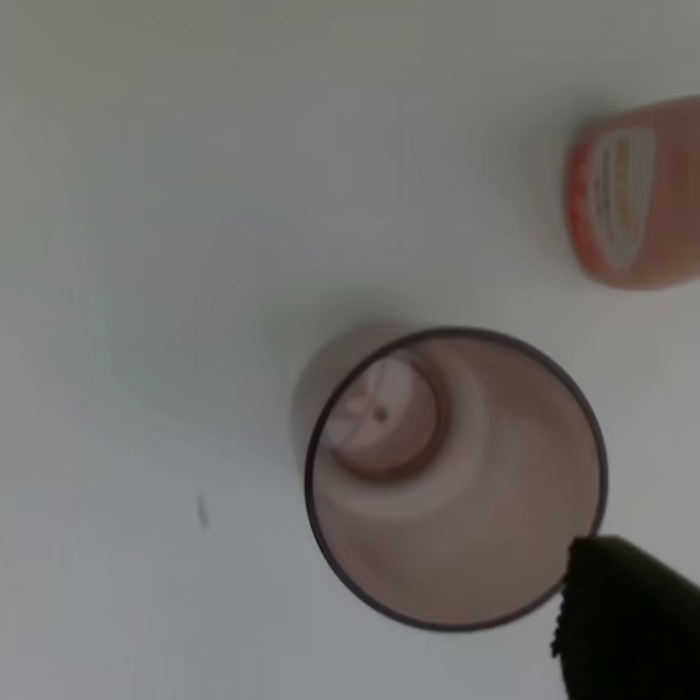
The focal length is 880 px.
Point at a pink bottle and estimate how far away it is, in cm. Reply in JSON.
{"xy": [635, 188], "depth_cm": 26.5}
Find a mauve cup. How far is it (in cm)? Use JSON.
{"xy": [449, 445], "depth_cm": 29.7}
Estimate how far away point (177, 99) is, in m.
0.30
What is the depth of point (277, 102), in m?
0.30
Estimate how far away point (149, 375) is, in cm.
30.1
